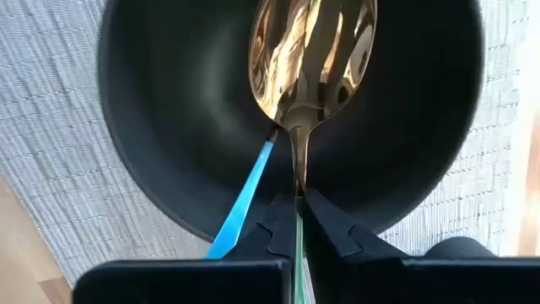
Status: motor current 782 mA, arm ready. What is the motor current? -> The motor current is 782 mA.
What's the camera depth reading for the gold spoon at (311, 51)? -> Maybe 0.108 m.
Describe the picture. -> A black gripper holds a shiny gold spoon over a black bowl on a grey woven mat, with a blue handle beside it.
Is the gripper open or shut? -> The gripper is shut around a thin handle.
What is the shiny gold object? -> A spoon
